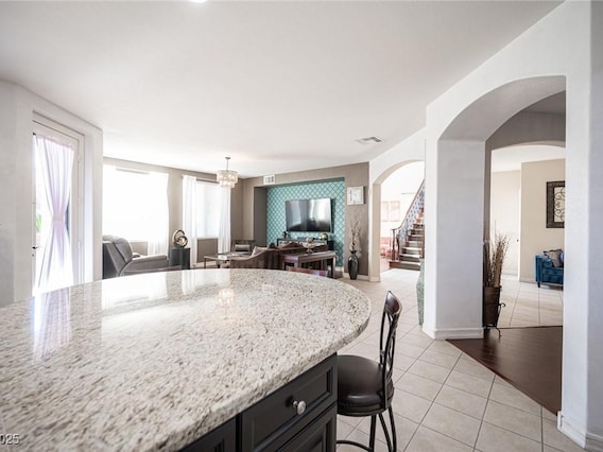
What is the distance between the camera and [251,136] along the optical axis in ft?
15.2

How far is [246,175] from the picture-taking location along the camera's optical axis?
8.51 m

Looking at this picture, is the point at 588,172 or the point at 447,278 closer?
the point at 588,172

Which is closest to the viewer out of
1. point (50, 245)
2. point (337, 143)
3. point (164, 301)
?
point (164, 301)

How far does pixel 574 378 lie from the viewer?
1709 mm

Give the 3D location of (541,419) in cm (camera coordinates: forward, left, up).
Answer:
(191, -155, -125)

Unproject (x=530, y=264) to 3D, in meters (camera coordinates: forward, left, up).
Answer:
(6.14, -4.75, -0.80)

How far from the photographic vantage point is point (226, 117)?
3.76 m

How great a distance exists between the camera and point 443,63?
247 centimetres

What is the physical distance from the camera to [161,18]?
194 cm

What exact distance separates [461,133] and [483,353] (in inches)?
86.5

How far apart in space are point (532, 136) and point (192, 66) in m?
4.19

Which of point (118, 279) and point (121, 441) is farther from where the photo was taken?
point (118, 279)

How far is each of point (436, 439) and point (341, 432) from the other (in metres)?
0.56

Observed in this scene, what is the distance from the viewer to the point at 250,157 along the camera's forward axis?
615 centimetres

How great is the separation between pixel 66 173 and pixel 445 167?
466cm

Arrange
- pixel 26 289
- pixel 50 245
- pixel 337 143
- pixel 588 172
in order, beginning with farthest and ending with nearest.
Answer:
1. pixel 337 143
2. pixel 50 245
3. pixel 26 289
4. pixel 588 172

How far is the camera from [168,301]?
134 cm

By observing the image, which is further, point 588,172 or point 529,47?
point 529,47

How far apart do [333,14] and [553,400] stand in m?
3.05

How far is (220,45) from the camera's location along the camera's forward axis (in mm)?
2224

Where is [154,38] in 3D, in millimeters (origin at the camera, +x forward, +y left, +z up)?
(2148, 1079, 1374)

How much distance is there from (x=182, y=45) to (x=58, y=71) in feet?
4.39
